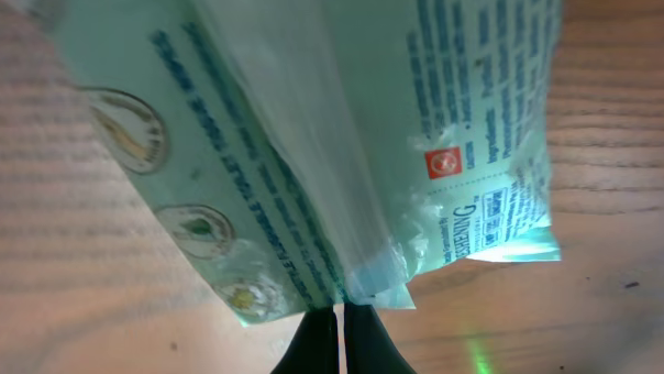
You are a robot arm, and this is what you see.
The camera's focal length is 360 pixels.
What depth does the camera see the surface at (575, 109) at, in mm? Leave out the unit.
88
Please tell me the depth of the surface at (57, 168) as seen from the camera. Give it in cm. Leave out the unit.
7.5
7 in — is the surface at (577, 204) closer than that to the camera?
Yes
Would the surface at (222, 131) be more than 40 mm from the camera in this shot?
Yes
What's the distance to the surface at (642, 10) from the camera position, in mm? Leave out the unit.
74
